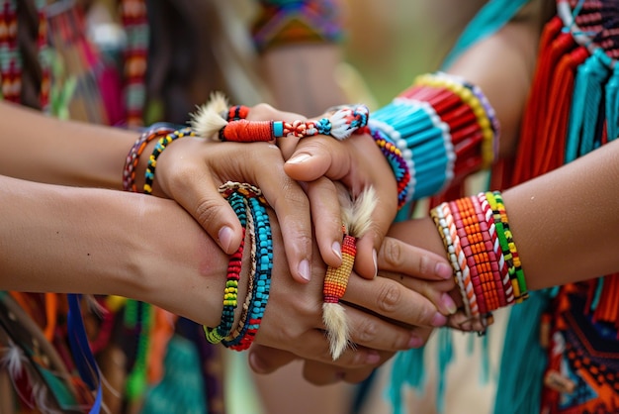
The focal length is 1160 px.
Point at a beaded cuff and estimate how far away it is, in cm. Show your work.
Position in the image: (482, 254)
Edge pixels: (465, 198), (491, 321)
Size in the image = √((491 − 465)² + (321 − 198)²) = 126 px
Actual size ≈ 8.5 cm
Distance = focal length × actual size / size in the image = 1160 × 8.5 / 126 = 78.3 cm
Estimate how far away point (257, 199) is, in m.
0.781
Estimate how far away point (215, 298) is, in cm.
75.9
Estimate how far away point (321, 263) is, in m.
0.777
